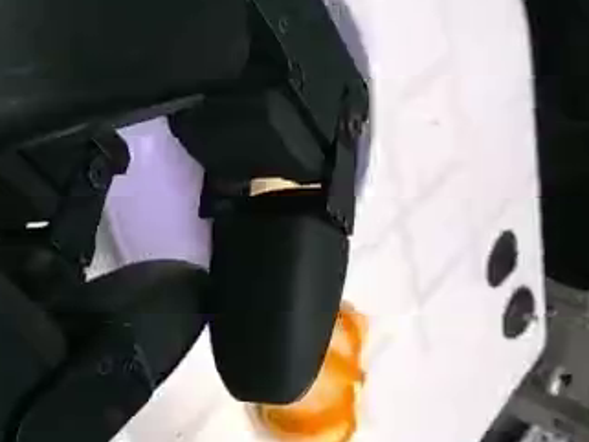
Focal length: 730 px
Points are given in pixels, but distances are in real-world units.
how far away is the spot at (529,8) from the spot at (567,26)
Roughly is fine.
2 in
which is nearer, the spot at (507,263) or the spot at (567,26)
the spot at (507,263)
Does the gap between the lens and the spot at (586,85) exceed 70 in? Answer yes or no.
no
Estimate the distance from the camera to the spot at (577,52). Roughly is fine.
35 in
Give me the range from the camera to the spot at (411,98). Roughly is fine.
21 in
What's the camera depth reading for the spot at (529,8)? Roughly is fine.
36 in
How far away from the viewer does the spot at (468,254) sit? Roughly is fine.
26 in
